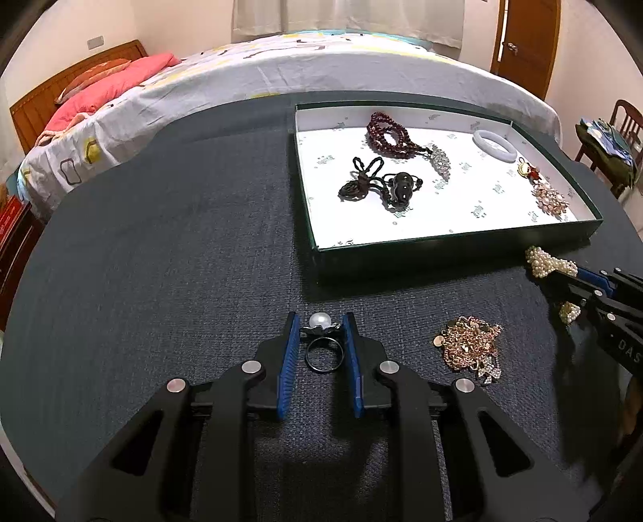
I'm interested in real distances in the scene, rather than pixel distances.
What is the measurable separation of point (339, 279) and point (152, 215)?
0.599 ft

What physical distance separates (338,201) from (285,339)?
0.120 m

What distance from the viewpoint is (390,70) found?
38.7 centimetres

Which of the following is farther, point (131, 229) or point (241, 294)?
point (131, 229)

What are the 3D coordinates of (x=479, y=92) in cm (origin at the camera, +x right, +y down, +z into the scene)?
(36.5, -38.7, 38.7)

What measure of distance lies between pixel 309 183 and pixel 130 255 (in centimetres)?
16.6

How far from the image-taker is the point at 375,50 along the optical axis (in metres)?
0.373

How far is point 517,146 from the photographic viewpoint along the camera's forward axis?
10.05 inches

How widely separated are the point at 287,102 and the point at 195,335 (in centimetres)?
39.6

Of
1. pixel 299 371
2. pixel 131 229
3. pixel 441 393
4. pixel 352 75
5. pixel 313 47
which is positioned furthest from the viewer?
pixel 313 47

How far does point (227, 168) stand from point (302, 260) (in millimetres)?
141

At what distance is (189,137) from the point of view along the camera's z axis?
0.996 ft

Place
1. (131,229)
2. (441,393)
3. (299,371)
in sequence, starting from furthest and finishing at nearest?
(131,229), (299,371), (441,393)

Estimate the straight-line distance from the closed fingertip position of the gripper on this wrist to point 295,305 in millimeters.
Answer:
18

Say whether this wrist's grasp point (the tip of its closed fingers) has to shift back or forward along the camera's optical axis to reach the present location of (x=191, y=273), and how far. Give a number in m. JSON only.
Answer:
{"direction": "forward", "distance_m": 0.021}

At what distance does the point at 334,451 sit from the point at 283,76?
56.4 centimetres

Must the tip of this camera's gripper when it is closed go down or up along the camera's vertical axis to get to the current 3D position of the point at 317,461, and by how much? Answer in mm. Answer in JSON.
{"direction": "down", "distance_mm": 61}

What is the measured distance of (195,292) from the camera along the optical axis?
143mm

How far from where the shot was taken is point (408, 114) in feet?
0.828

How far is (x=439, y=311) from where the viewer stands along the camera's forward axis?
131 mm

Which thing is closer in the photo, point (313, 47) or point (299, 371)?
point (299, 371)

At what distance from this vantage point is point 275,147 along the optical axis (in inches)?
9.48

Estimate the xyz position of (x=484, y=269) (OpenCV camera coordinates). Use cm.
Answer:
(11.3, 0.7, 14.6)

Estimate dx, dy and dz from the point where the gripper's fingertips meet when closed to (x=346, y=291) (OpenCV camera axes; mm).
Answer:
(14, -16, 11)

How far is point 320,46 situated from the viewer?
0.508 m

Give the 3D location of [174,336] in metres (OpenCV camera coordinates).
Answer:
(-0.089, 0.047, 0.126)

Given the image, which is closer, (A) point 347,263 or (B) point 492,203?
(A) point 347,263
